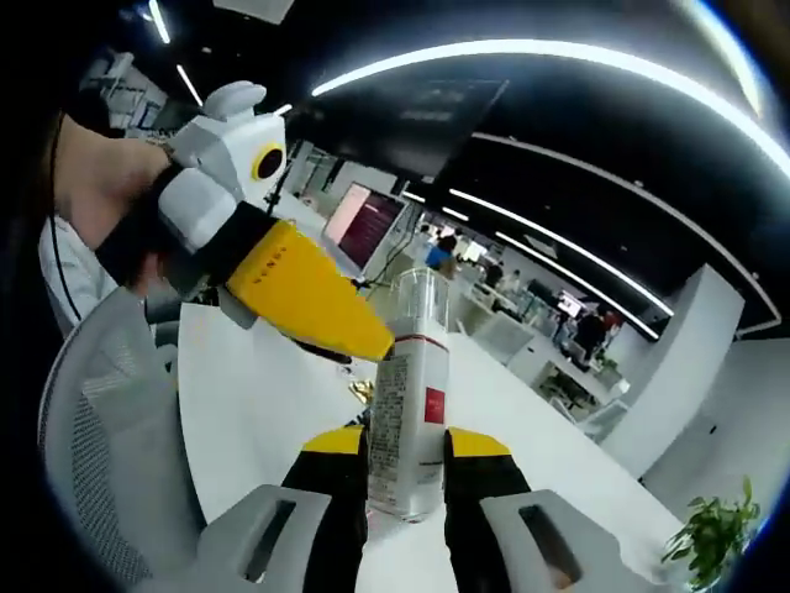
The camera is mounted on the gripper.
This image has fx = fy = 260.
The distance from the white table @ (272, 409) to the white bottle @ (406, 409) is three hundred thirty-six millimetres.
The width across the white bottle @ (406, 409) works out to thirty-three millimetres.
The camera sees the white table @ (272, 409) at a depth of three hundred thirty-six millimetres.
